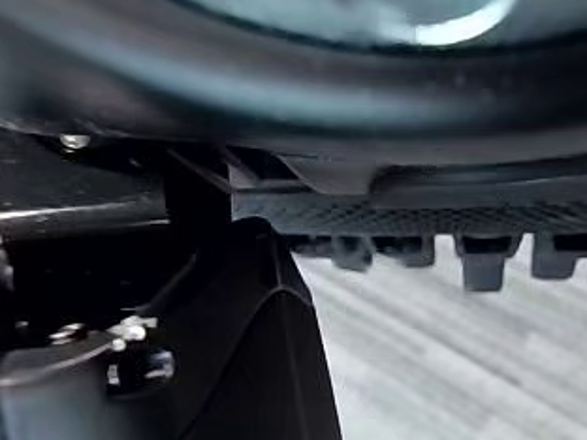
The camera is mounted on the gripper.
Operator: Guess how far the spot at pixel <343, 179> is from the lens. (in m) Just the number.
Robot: 0.067
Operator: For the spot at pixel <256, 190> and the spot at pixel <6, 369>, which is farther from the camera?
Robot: spot at pixel <256, 190>
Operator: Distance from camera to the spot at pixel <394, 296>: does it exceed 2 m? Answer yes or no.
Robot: No
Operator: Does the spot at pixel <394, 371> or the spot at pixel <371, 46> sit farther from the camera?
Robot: spot at pixel <394, 371>
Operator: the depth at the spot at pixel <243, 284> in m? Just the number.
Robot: 0.061
